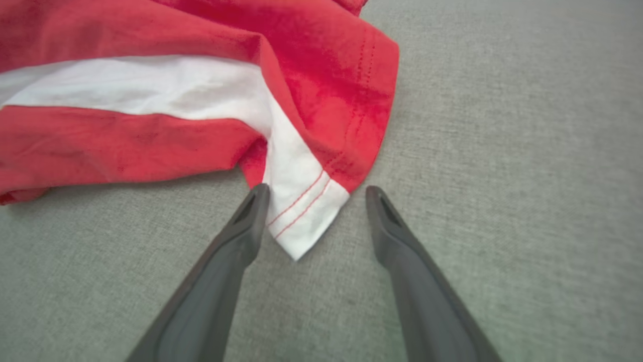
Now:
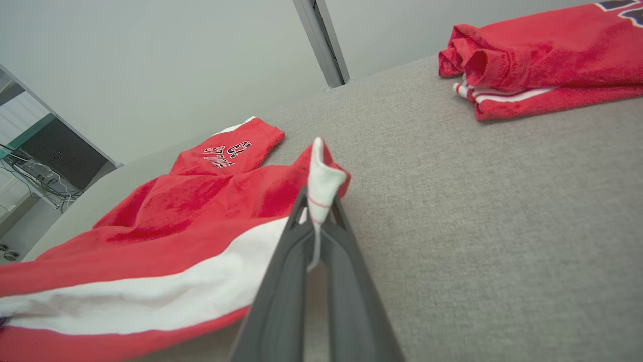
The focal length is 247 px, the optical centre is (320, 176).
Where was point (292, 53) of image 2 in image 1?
out of view
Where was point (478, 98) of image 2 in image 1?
out of view
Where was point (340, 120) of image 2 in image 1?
[515, 30]
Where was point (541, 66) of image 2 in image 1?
out of view
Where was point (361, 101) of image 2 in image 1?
[546, 17]
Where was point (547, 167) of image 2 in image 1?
out of view
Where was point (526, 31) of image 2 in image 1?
out of view
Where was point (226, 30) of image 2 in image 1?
out of view
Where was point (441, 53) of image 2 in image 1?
out of view
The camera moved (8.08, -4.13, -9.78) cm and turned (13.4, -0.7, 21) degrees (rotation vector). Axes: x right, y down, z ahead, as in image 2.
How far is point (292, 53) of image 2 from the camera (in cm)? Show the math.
In image 1: out of view, so can't triangulate
Estimated depth ≈ 62.9 cm
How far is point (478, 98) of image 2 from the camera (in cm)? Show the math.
In image 1: out of view, so can't triangulate
Estimated depth ≈ 20.3 cm
